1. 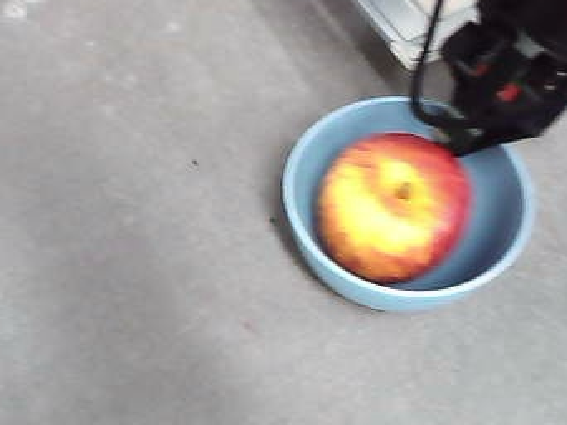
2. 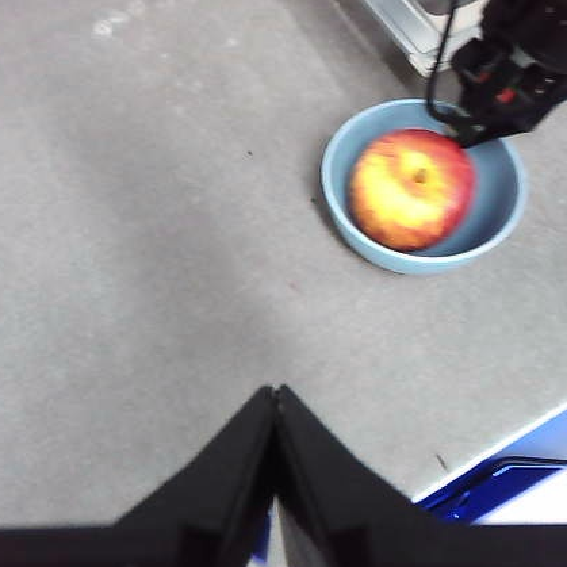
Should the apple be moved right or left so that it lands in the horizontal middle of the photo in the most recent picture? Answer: left
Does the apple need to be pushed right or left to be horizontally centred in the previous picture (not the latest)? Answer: left
